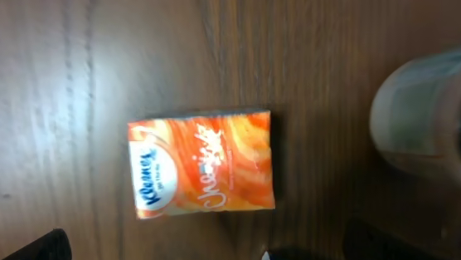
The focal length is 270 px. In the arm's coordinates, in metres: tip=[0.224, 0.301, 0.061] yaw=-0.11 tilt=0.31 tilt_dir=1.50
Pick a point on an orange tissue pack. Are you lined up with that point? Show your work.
Orange tissue pack: pixel (202, 163)
Going straight down, the gripper lands at: (201, 206)
Error right in the image ≈ 0.000 m
Error up in the image ≈ 0.023 m
Image right, in the arm's axes = (cos(yaw), sin(yaw)) = (cos(-0.11), sin(-0.11)) = (0.994, -0.110)
Image up, in the arm's axes = (-sin(yaw), cos(yaw)) = (0.110, 0.994)
Move = error right * image right + error up * image up = 0.000 * (0.994, -0.110) + 0.023 * (0.110, 0.994) = (0.003, 0.023) m
Target = tip + move = (0.224, 0.301) + (0.003, 0.023) = (0.227, 0.324) m
Length of the move = sqrt(0.003^2 + 0.023^2) = 0.023 m
Lined up (within 0.02 m)? 0.023 >= 0.02, so no
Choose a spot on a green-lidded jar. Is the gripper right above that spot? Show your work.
Green-lidded jar: pixel (426, 116)
Going straight down, the gripper lands at: (201, 206)
Error right in the image ≈ 0.093 m
Error up in the image ≈ 0.047 m
Image right, in the arm's axes = (cos(yaw), sin(yaw)) = (cos(-0.11), sin(-0.11)) = (0.994, -0.110)
Image up, in the arm's axes = (-sin(yaw), cos(yaw)) = (0.110, 0.994)
Move = error right * image right + error up * image up = 0.093 * (0.994, -0.110) + 0.047 * (0.110, 0.994) = (0.098, 0.036) m
Target = tip + move = (0.224, 0.301) + (0.098, 0.036) = (0.322, 0.337) m
Length of the move = sqrt(0.098^2 + 0.036^2) = 0.104 m
Lined up (within 0.02 m)? 0.104 >= 0.02, so no
